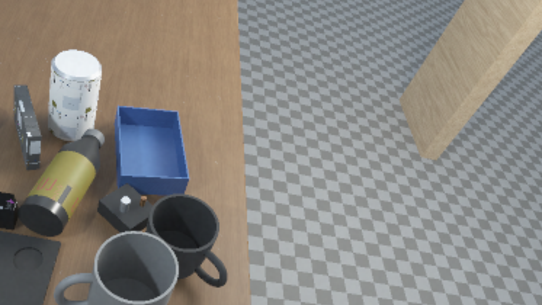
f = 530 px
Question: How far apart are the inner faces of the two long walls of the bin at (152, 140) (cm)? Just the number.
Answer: 9.0

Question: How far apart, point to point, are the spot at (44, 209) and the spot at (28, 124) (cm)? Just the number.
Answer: 13.3

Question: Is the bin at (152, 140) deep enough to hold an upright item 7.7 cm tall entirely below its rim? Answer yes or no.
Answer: no

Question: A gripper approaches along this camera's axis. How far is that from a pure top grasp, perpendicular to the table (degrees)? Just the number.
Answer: 49

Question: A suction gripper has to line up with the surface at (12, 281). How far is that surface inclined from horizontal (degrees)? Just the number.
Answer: 0

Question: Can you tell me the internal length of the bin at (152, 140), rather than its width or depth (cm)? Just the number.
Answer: 13.7

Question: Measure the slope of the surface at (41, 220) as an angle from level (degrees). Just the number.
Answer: 90

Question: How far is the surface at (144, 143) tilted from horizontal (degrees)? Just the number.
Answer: 0

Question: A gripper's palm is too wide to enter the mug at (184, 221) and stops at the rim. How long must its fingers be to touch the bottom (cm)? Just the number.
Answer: 6.8

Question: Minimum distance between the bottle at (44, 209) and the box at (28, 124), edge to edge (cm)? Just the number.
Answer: 1.9

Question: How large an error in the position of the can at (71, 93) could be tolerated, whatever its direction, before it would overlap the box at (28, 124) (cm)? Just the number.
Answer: 2.6

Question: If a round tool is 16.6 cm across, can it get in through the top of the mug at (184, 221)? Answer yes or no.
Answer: no

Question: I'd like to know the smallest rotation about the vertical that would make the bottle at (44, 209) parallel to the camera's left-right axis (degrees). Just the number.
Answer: 81

